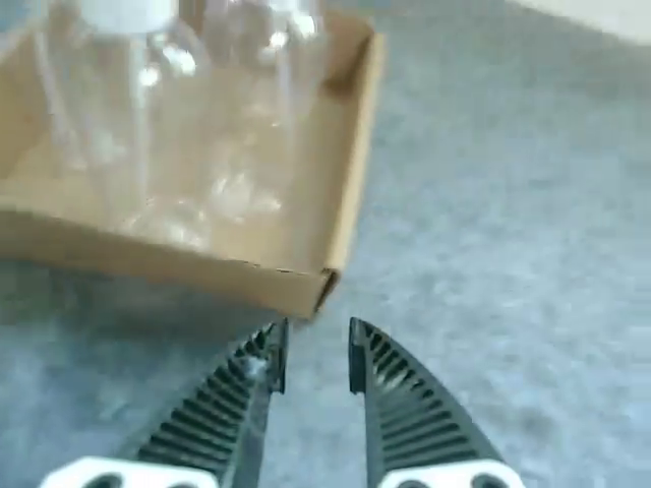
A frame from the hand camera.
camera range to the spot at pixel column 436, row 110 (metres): 0.265
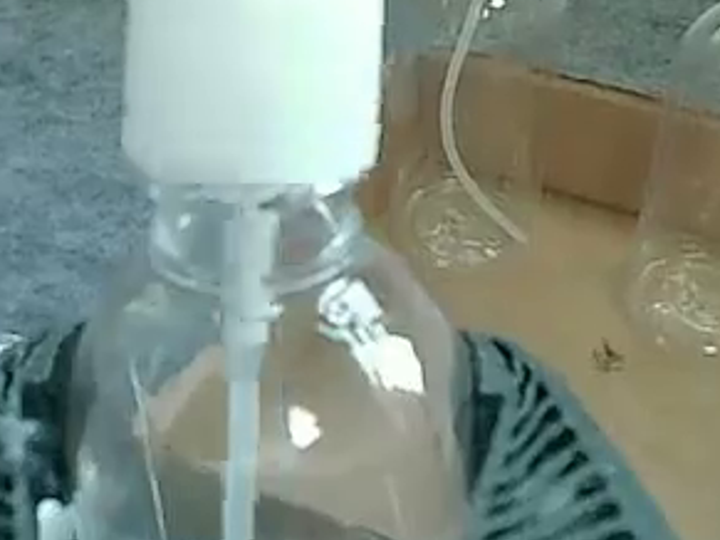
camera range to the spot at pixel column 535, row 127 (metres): 0.310
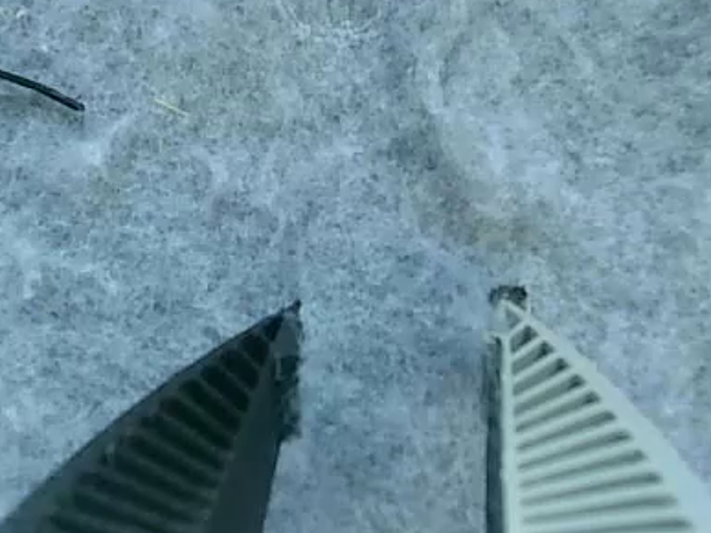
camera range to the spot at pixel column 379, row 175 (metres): 0.154
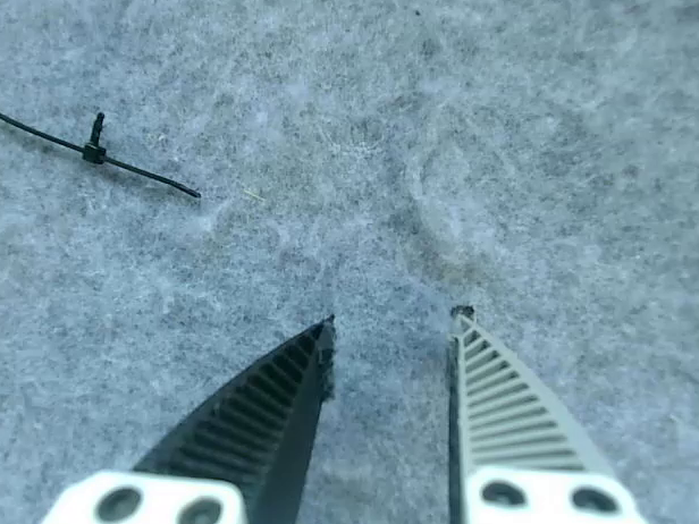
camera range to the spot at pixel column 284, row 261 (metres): 0.157
